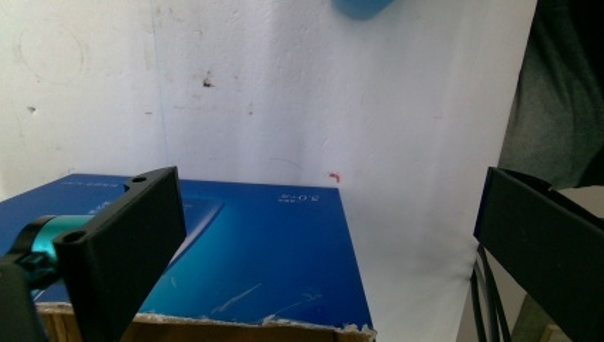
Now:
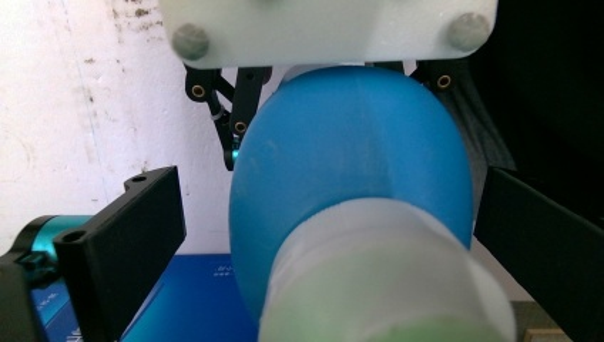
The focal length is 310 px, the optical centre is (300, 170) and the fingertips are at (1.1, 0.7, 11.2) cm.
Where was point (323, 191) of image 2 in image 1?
out of view
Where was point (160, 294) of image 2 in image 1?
[217, 219]
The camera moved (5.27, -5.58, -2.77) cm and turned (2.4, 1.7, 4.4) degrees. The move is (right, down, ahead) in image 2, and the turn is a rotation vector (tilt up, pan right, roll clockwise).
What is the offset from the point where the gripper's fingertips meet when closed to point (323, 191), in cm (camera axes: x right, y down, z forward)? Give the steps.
Match in image 1: out of view, so can't triangulate
Depth by eye ≈ 8.1 cm
Right of the camera = (x - centre x) · depth / focal length = (323 - 300) · 8.1 / 310 = 0.6 cm
Down from the camera = (y - centre y) · depth / focal length = (191 - 170) · 8.1 / 310 = 0.5 cm
Offset = (right, down, depth) - fingertips = (0.6, 0.5, 8.1) - (1.1, 0.7, 11.2) = (-0.5, -0.2, -3.1) cm
Between the fingers? maybe
